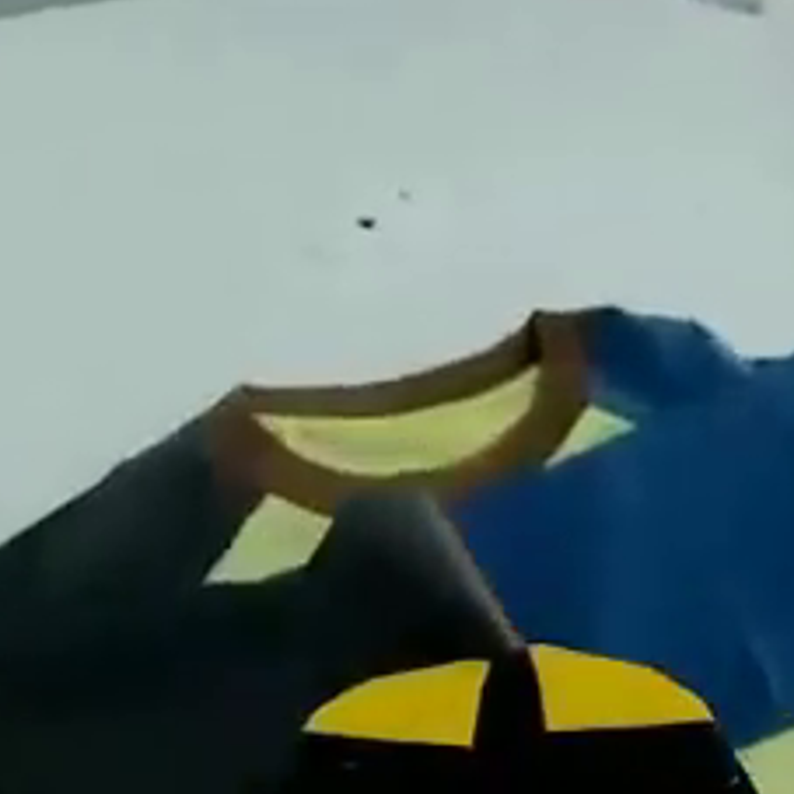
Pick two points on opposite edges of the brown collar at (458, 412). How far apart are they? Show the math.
Real size: about 13.0 cm
Edge pixels: (230, 468), (587, 381)
Size in pixels = sqrt((587 - 230)^2 + (468 - 381)^2) = 367 px
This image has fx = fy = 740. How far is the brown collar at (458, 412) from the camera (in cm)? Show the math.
Depth = focal length * real size / size in pixels = 740 * 13.0 / 367 = 26.2 cm
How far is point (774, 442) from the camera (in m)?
0.250
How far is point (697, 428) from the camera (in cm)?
25.5
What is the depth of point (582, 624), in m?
0.195
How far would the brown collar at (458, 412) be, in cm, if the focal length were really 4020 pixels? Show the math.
Depth = focal length * real size / size in pixels = 4020 * 13.0 / 367 = 142.4 cm
